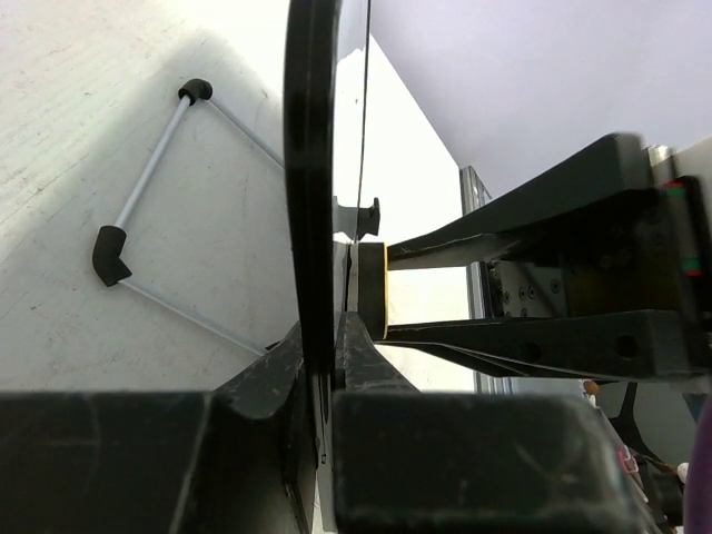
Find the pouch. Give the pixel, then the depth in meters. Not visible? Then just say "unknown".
unknown
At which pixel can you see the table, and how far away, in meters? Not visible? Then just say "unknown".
(101, 100), 0.21m
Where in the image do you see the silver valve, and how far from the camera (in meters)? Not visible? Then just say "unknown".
unknown
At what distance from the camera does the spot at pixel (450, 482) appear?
0.03m.
